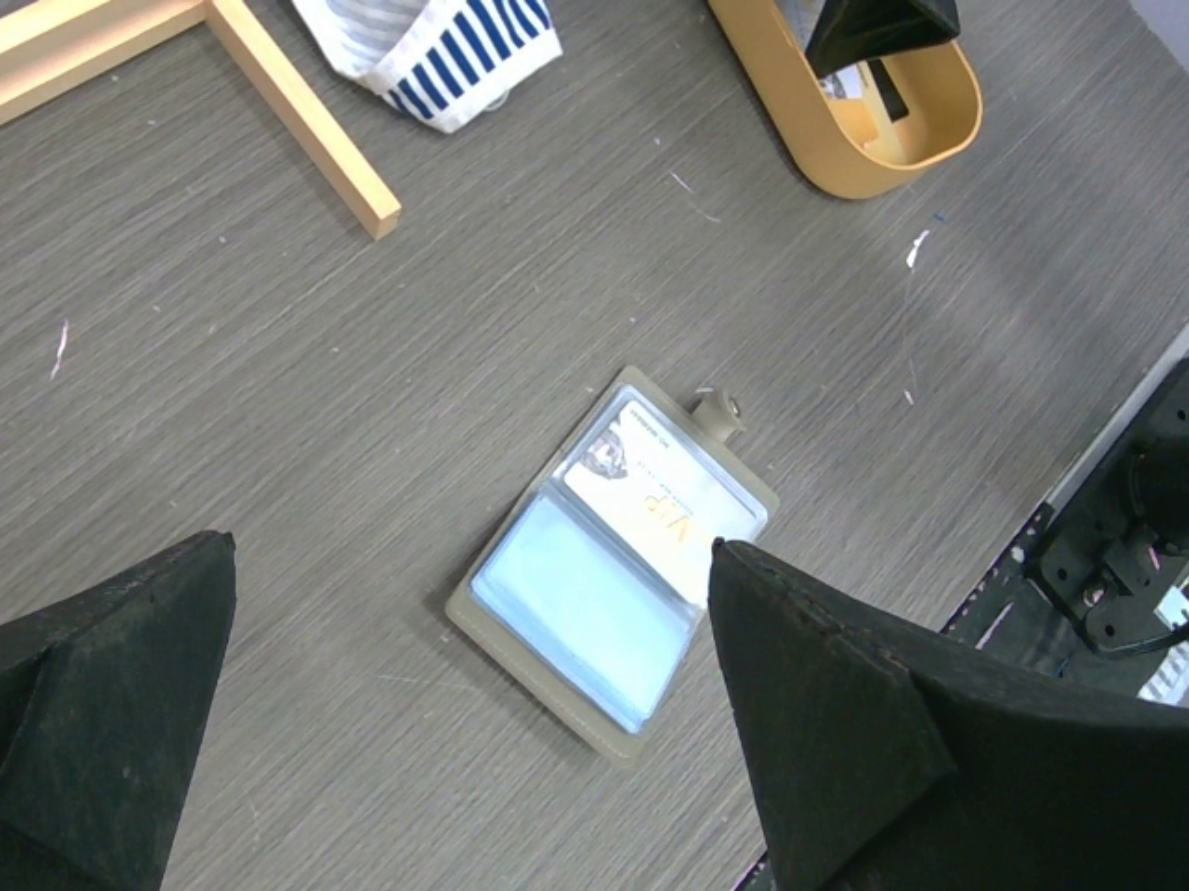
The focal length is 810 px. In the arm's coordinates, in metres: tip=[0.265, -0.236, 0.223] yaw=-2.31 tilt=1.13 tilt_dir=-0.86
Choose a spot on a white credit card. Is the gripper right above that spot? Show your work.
White credit card: pixel (638, 477)
Where the gripper would land: (362, 603)
Offset right in the image ≈ 0.124 m
Offset up in the image ≈ 0.059 m
Image right, in the arm's axes = (cos(yaw), sin(yaw)) = (cos(-2.31), sin(-2.31)) = (-0.674, -0.739)
Image up, in the arm's axes = (-sin(yaw), cos(yaw)) = (0.739, -0.674)
Move = offset right * image right + offset up * image up = 0.124 * (-0.674, -0.739) + 0.059 * (0.739, -0.674) = (-0.040, -0.131) m
Target = tip + move = (0.265, -0.236) + (-0.040, -0.131) = (0.225, -0.367) m
Distance to move = sqrt((-0.040)^2 + (-0.131)^2) = 0.137 m
Lined up (within 0.02 m)? 0.137 >= 0.02, so no
